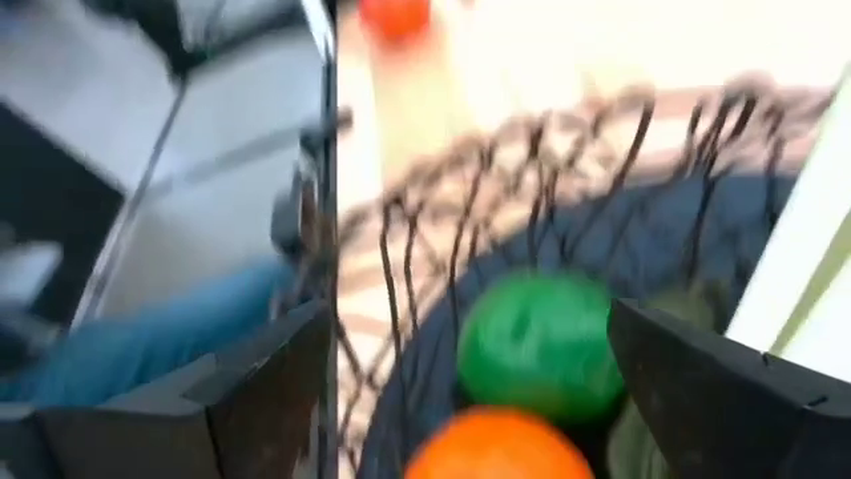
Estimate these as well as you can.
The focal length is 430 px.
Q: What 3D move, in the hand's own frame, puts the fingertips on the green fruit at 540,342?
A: 0.034 metres to the right, 0.041 metres down, 0.049 metres forward
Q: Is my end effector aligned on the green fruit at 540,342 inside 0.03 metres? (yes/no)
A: no
